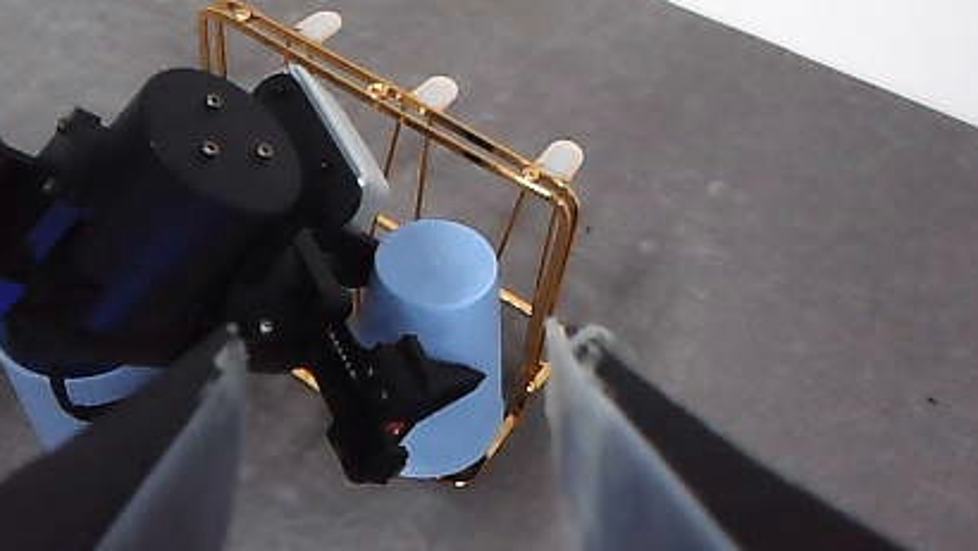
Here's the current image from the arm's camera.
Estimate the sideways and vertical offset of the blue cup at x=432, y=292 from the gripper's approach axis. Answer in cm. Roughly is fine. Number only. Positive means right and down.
[1, 15]
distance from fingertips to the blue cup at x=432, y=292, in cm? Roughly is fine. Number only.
33
